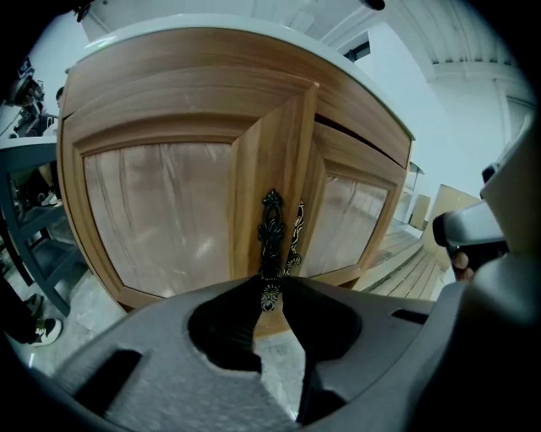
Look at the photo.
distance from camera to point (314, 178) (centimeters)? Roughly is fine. 13 centimeters.
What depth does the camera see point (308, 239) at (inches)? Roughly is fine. 7 inches.
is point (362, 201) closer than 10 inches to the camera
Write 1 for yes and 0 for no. 1
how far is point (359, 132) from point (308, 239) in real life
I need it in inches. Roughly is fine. 6 inches.
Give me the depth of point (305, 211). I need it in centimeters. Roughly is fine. 15 centimeters.
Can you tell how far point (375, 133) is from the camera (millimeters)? 133 millimeters.
